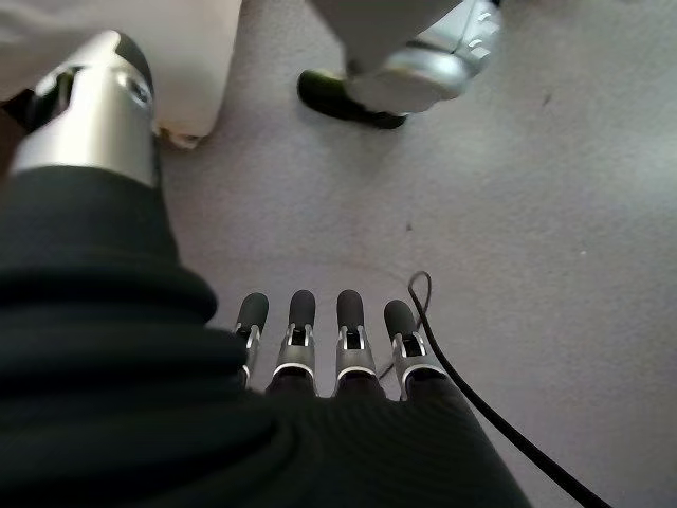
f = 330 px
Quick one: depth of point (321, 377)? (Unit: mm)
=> 599
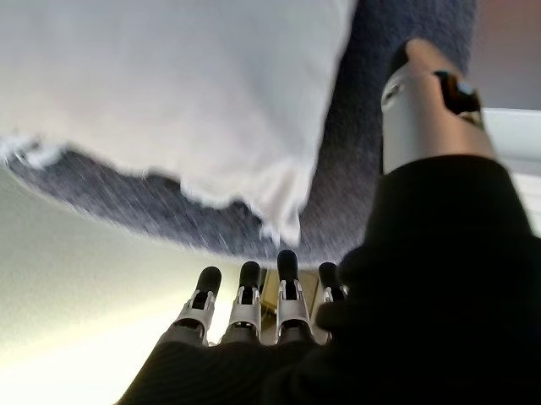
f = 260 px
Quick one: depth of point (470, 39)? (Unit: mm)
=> 358
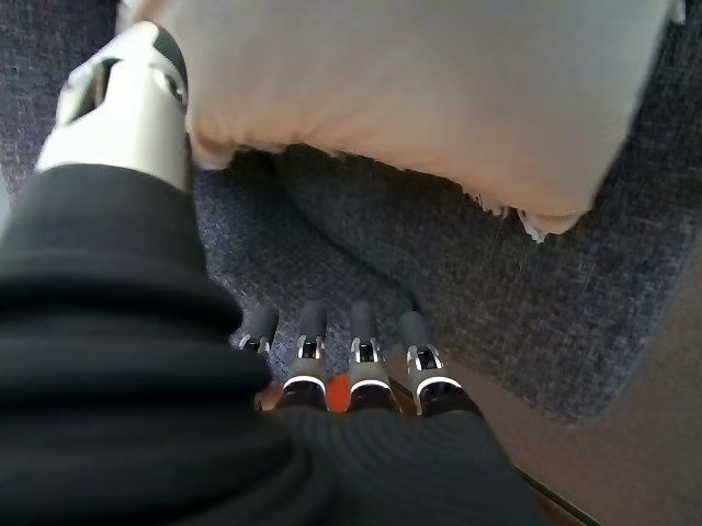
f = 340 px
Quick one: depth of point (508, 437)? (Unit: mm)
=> 663
